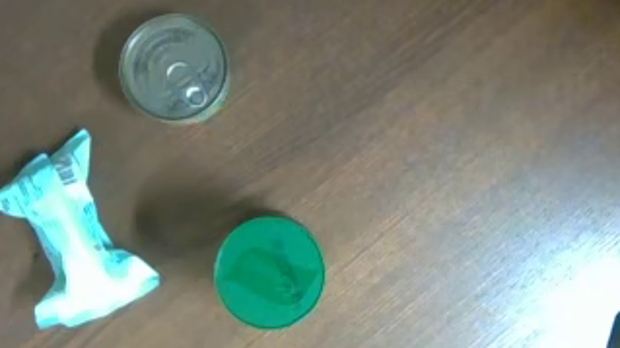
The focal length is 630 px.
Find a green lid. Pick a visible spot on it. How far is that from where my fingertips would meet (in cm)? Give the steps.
Where the fingertips would meet: pixel (284, 344), depth ≈ 9.5 cm
Green lid: pixel (273, 267), depth ≈ 37.0 cm
Ahead = object depth − fingertip depth = 37.0 − 9.5 = 27.5 cm
Right of the fingertips ≈ -0.7 cm
Down from the fingertips ≈ 5.6 cm
Distance = √(ahead² + right² + down²) = √(27.5² + (-0.7)² + 5.6²) = 28.1 cm
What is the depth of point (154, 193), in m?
0.458
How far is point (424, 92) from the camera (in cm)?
47.0
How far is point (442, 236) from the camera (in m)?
0.456
